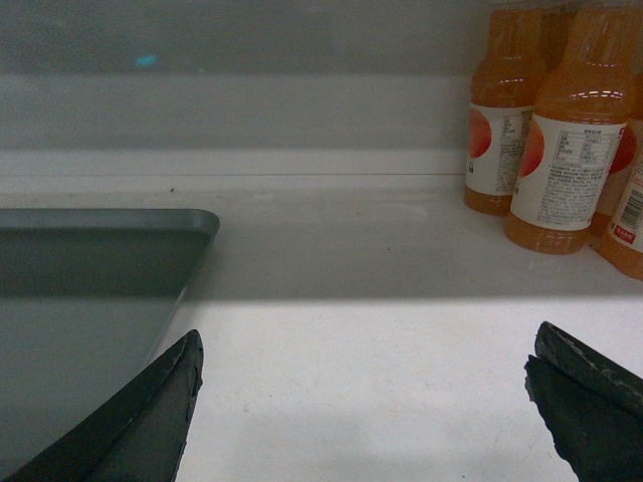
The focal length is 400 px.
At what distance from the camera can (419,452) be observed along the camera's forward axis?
0.614 ft

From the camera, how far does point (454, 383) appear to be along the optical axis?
222 mm

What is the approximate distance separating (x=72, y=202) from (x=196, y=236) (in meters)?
0.188

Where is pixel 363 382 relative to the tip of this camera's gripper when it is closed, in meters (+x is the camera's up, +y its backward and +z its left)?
(-0.051, -0.122, -0.010)

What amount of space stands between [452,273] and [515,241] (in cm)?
8.2

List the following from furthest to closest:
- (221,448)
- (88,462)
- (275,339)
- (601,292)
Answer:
(601,292), (275,339), (221,448), (88,462)

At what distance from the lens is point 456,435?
7.66 inches

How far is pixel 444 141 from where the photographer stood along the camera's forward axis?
43.8 cm

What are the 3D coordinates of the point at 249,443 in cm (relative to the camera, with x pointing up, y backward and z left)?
(-9.3, -19.0, 3.8)

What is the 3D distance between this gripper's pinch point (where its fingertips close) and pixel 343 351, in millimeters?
147

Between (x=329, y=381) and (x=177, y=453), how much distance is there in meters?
0.144

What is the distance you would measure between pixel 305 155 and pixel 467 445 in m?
0.338

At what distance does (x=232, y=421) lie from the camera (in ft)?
0.659

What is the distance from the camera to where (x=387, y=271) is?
0.323 meters

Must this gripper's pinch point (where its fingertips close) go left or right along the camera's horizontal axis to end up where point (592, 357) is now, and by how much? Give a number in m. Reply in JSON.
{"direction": "right", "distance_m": 0.048}

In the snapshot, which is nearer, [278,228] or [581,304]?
[581,304]

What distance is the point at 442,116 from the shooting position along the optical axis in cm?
42.4

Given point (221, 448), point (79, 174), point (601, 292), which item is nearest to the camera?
point (221, 448)

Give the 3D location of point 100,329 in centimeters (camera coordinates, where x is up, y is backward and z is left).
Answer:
(-5.1, -25.2, 14.4)

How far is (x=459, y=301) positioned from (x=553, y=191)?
12.0cm

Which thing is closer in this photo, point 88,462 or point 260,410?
point 88,462

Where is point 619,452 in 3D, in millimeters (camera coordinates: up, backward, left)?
(-37, -73, -53)

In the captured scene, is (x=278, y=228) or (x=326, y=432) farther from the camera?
(x=278, y=228)

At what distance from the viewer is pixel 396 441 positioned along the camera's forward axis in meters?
0.192

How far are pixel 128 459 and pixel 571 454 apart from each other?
88 millimetres

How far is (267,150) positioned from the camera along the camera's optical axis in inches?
17.45

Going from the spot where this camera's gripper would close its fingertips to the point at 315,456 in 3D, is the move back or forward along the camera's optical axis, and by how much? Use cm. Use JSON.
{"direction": "forward", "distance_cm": 8.4}
